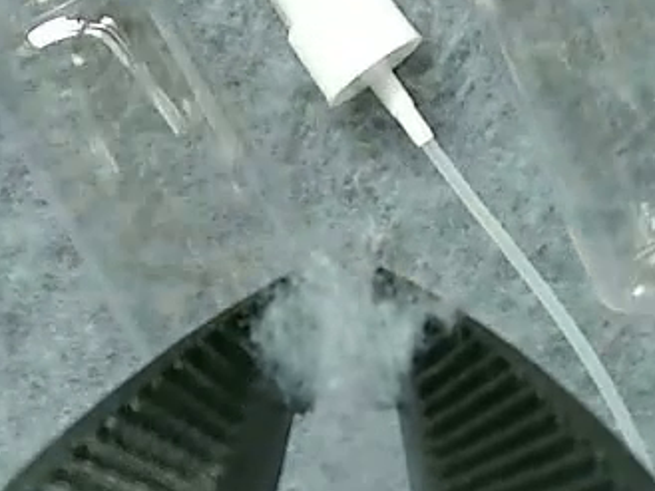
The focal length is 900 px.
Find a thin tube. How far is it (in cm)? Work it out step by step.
Position in the image: (544, 293)
Edge pixels: (433, 141), (646, 447)
Size in the image = √((646 - 433)² + (447 - 141)²) = 373 px
Actual size ≈ 8.3 cm
Depth = focal length · actual size / size in the image = 900 · 8.3 / 373 = 20.0 cm
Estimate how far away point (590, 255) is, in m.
0.198
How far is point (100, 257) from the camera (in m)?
0.213
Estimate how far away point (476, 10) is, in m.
0.195
